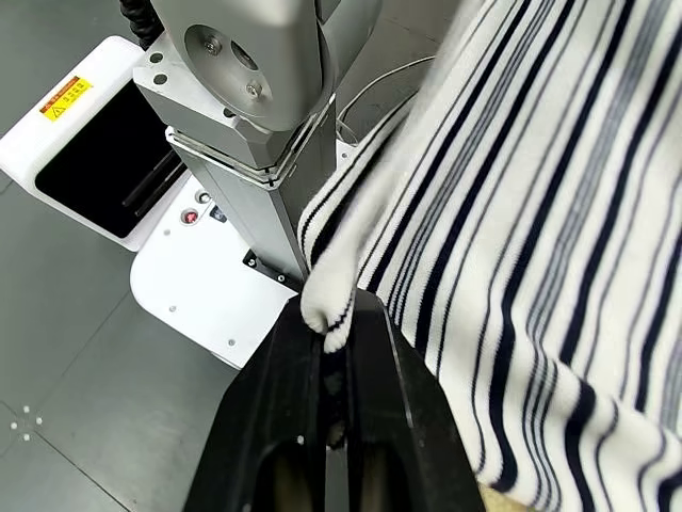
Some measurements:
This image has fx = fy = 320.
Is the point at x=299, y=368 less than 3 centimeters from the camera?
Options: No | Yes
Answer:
No
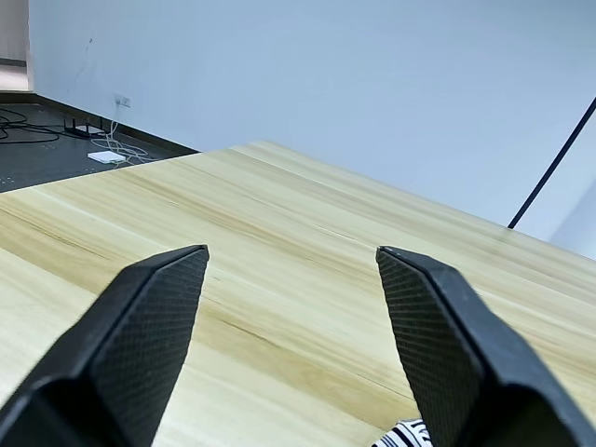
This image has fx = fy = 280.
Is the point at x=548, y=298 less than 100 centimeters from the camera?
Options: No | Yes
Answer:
Yes
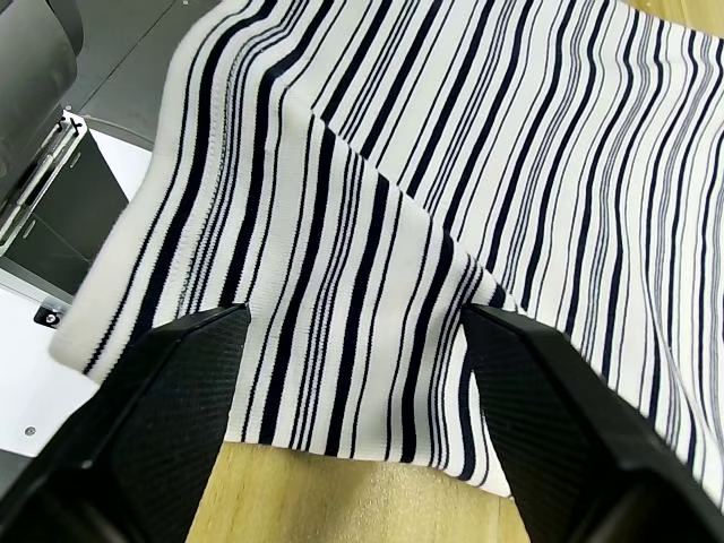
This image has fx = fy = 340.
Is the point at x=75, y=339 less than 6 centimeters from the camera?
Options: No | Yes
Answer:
No
